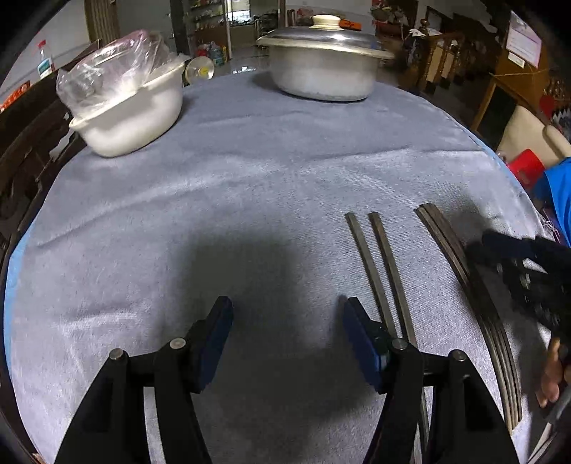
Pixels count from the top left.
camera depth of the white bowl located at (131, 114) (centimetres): 18.3
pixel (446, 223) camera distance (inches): 6.4
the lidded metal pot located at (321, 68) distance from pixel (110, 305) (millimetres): 370
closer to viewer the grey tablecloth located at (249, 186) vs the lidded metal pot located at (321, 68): grey tablecloth
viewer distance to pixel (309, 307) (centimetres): 13.0
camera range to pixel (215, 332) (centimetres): 8.8
